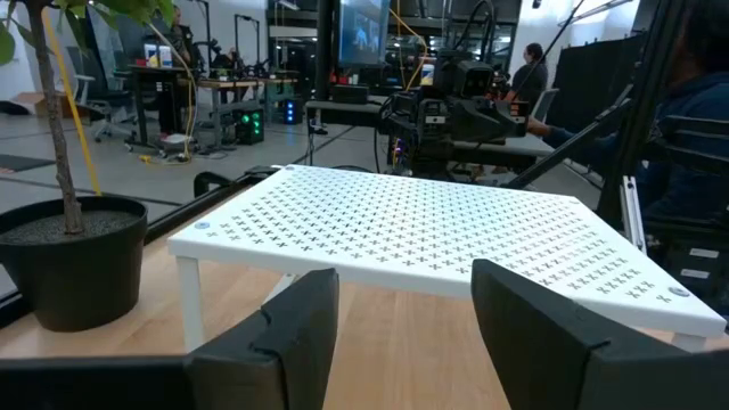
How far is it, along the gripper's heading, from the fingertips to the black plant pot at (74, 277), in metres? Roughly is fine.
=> Approximately 0.18 m.
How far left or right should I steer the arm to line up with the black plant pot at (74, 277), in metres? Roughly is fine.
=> Estimate: 0.26 m left.
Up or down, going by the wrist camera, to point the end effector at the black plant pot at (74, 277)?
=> It's down.
